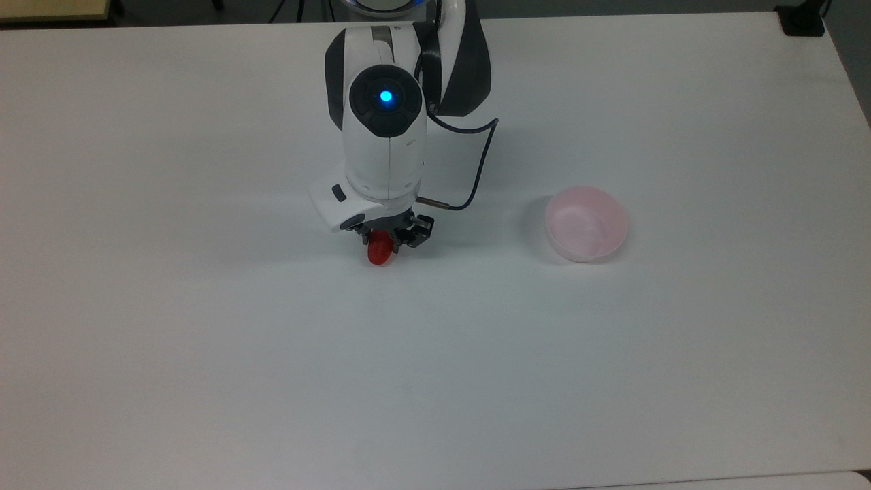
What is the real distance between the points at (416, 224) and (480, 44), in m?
0.254
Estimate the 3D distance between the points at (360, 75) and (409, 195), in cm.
16.1
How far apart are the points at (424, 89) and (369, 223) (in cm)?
19.1
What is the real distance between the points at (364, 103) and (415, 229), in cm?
27.6
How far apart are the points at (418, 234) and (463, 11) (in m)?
0.291
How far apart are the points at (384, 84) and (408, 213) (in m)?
0.221
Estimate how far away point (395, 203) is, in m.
0.682
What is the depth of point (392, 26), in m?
0.639
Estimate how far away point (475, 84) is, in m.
0.642
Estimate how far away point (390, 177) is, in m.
0.622
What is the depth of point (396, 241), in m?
0.847
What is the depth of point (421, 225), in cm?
79.8
